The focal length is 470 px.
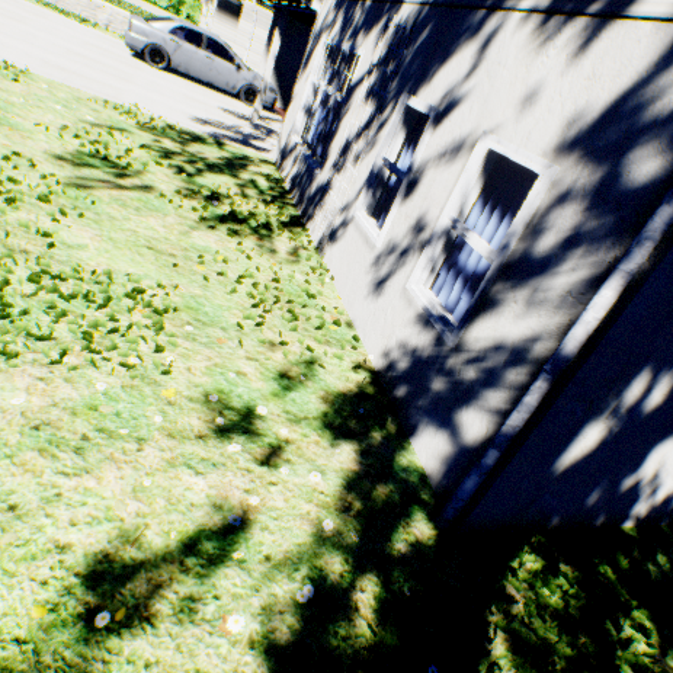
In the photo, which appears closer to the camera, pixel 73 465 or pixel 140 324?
pixel 73 465

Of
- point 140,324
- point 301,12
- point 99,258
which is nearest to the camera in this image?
point 140,324

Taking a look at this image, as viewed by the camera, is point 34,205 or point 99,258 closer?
point 99,258

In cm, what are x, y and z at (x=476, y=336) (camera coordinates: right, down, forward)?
(113, 0, 363)

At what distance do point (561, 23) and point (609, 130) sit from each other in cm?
117

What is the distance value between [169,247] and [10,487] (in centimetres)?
347

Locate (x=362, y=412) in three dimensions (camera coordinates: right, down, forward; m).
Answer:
(0.26, 0.69, 4.23)

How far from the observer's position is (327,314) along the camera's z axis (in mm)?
5702

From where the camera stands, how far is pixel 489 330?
3.50 meters

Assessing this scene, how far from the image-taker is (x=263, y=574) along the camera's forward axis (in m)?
2.73

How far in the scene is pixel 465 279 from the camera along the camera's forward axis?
4346mm

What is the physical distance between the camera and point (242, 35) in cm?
2396

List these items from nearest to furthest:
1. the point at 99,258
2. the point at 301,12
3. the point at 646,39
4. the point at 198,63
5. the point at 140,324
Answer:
the point at 646,39 → the point at 140,324 → the point at 99,258 → the point at 301,12 → the point at 198,63

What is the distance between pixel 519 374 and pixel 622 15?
8.03 feet

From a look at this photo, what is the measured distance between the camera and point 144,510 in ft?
9.26

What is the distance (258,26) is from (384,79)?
72.6ft

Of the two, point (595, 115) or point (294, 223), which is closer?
point (595, 115)

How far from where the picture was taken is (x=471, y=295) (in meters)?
4.23

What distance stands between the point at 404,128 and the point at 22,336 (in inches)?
179

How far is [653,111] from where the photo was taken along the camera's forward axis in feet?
8.27

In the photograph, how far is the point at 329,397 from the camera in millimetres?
4335

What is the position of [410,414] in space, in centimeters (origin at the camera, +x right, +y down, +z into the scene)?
(71, 73, 428)

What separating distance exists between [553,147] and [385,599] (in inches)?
128
